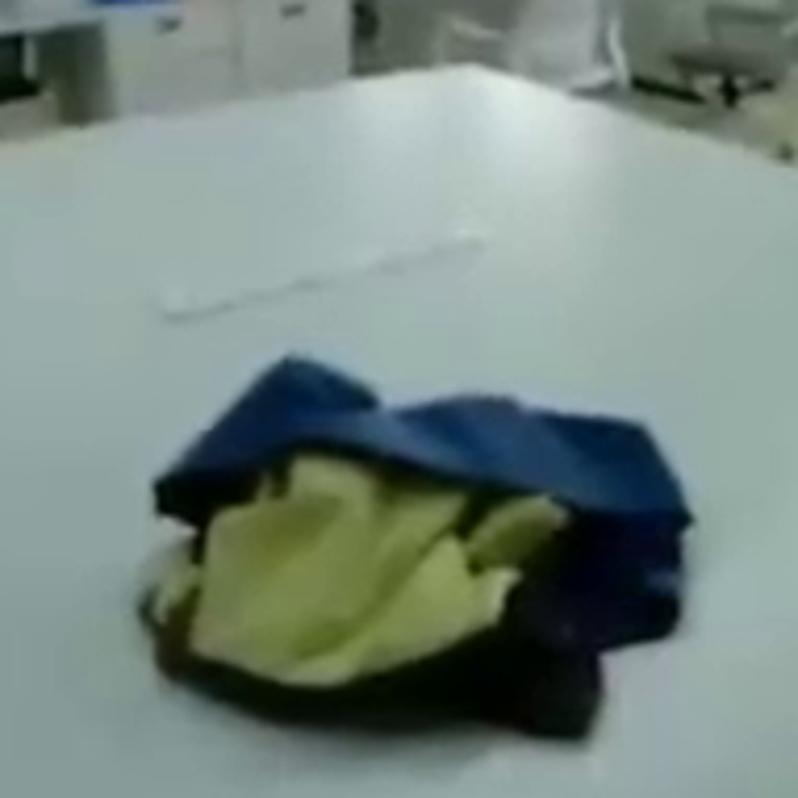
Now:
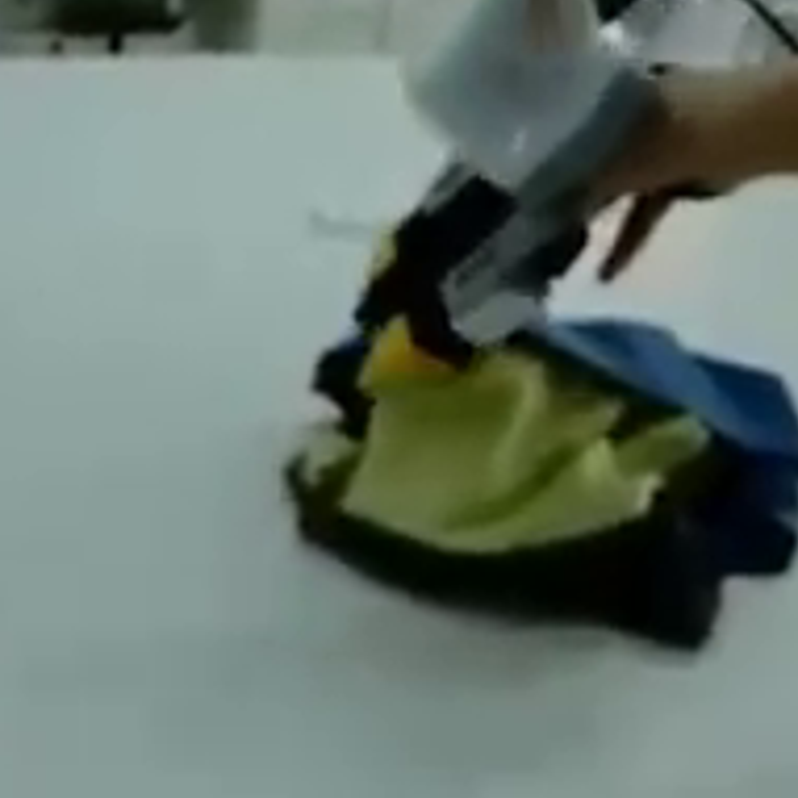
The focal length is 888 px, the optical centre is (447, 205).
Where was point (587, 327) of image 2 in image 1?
[419, 415]
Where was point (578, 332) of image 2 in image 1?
[410, 422]
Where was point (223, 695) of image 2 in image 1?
out of view
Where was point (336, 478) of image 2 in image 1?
[184, 612]
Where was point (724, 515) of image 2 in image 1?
[596, 588]
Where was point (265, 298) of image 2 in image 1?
[113, 407]
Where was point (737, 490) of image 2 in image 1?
[606, 560]
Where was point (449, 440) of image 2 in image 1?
[284, 565]
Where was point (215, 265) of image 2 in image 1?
[57, 380]
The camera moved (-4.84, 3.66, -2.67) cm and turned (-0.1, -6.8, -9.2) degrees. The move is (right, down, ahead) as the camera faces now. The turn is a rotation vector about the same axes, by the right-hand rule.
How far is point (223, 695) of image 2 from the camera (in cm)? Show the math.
Same point in image 1: out of view, so can't triangulate
Depth by eye ≈ 27.7 cm
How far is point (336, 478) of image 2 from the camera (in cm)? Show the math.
Same point in image 1: (184, 612)
Lens distortion: too large to triangulate
Depth by eye ≈ 37.0 cm
